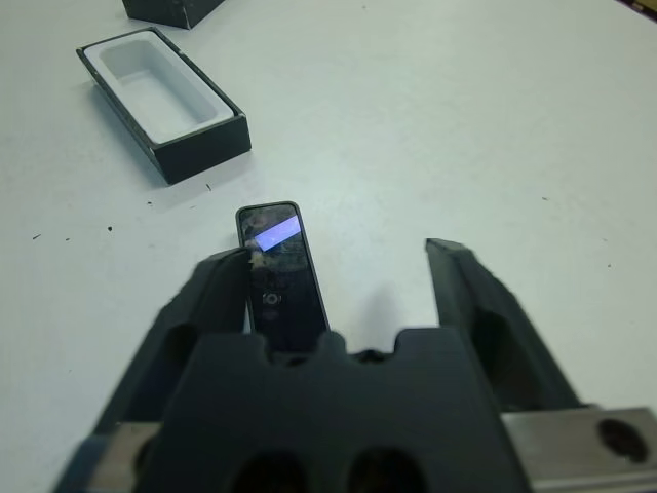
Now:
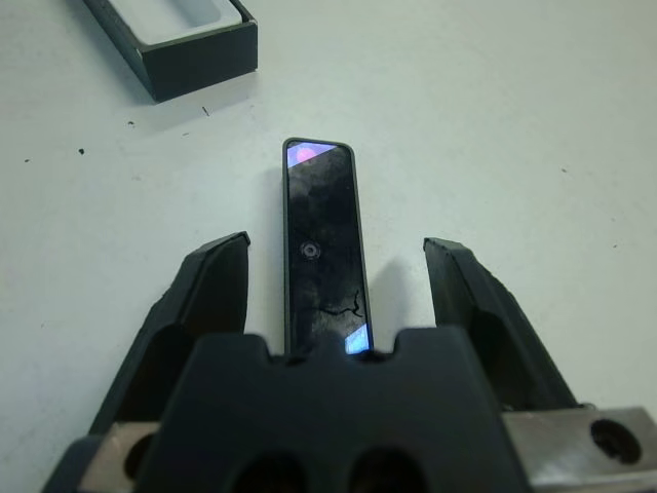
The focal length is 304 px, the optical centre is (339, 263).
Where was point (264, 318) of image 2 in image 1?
hidden
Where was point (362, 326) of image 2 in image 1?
hidden
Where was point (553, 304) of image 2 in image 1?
hidden
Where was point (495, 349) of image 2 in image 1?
on the gripper
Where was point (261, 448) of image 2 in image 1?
on the gripper
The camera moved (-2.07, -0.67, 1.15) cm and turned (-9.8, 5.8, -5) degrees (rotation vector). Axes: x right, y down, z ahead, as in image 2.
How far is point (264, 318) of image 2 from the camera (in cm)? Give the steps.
In image 1: hidden, so can't triangulate
Depth by eye: about 10.6 cm
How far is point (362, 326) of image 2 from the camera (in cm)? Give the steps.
In image 1: hidden, so can't triangulate
Depth by eye: about 9.7 cm
